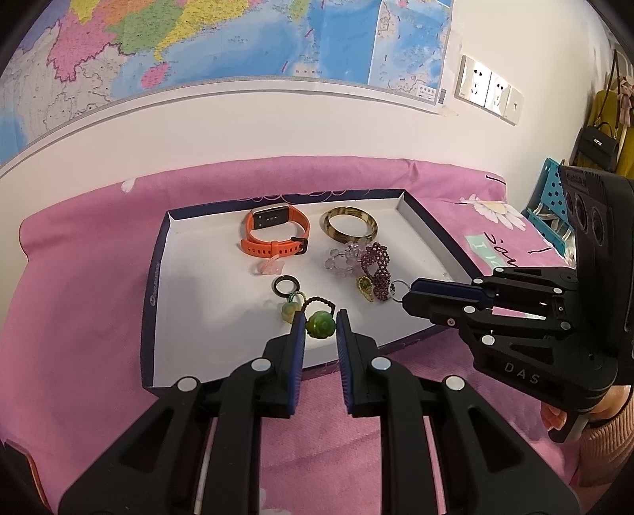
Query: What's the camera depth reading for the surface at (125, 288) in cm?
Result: 18.1
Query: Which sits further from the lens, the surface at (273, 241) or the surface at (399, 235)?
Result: surface at (399, 235)
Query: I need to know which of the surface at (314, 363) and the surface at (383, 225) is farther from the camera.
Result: surface at (383, 225)
